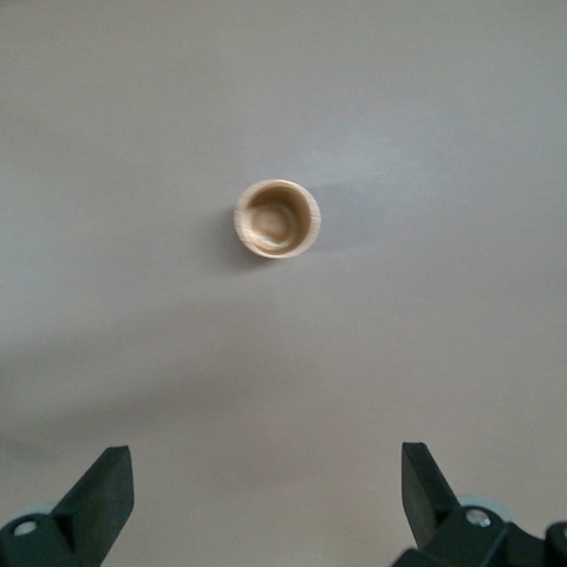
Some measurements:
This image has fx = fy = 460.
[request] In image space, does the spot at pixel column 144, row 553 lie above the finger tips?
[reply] no
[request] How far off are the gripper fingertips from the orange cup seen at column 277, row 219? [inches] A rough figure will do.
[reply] roughly 17 in
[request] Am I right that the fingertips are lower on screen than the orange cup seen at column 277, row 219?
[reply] yes
